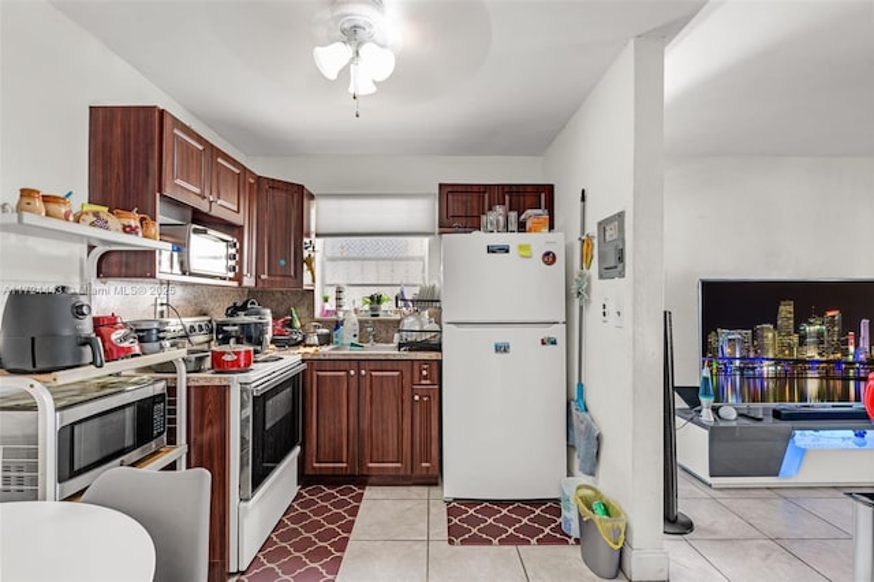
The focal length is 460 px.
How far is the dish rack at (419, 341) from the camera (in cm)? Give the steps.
Endpoints: (398, 340), (441, 340)
True span: about 31.4 cm
Apparent span = 441 - 398 = 43 px
Depth = focal length * true span / apparent span = 460 * 31.4 / 43 = 335.9 cm
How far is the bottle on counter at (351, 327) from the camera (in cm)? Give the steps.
Endpoints: (349, 309), (349, 345)
True span: about 28.7 cm
Apparent span = 345 - 309 = 36 px
Depth = focal length * true span / apparent span = 460 * 28.7 / 36 = 366.7 cm
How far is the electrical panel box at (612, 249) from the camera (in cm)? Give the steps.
Endpoints: (611, 214), (611, 279)
True span: about 33.6 cm
Apparent span = 279 - 214 = 65 px
Depth = focal length * true span / apparent span = 460 * 33.6 / 65 = 237.8 cm
